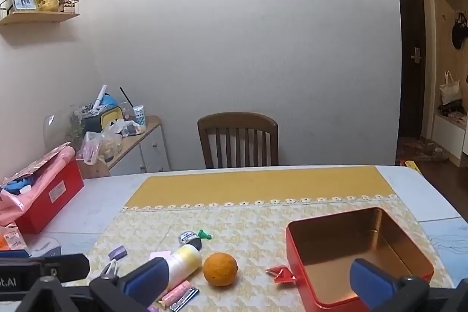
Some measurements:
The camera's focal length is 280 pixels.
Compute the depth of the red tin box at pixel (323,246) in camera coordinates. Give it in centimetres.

Estimated at 48.0 centimetres.

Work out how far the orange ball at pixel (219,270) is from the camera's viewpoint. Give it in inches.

It's 15.9 inches away.

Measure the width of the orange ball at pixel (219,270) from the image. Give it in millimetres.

It measures about 53 millimetres.

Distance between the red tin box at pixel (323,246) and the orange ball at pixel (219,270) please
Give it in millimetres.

Looks like 189 millimetres.

